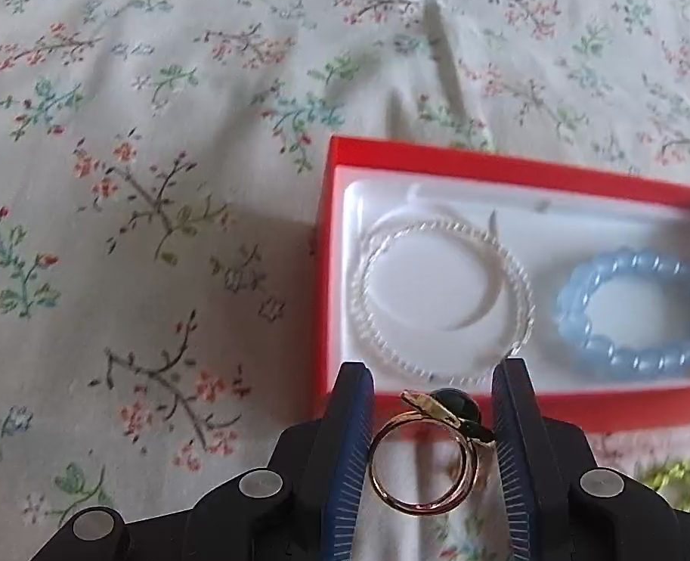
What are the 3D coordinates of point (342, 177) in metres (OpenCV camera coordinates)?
(-0.001, -0.037, 0.198)

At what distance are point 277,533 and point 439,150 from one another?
151 millimetres

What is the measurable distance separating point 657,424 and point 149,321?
0.210 meters

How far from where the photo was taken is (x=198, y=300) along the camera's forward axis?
0.682ft

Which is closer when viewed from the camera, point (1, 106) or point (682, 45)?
point (1, 106)

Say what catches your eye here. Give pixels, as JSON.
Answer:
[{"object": "gold ring", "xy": [425, 465]}]

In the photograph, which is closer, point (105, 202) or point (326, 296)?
point (326, 296)

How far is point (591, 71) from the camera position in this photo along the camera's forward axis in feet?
1.149

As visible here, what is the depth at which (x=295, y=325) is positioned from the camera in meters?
0.215

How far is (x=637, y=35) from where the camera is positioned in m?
0.370

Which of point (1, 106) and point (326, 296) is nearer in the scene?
point (326, 296)

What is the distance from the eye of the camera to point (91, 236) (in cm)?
21.3

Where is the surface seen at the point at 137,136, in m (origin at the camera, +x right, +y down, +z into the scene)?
(-0.099, -0.064, 0.241)

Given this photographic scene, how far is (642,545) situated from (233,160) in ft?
0.721

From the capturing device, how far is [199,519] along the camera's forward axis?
0.076 metres

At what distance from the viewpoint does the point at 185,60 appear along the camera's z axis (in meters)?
0.276

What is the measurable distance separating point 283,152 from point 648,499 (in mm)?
212

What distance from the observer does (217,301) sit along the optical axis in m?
0.210
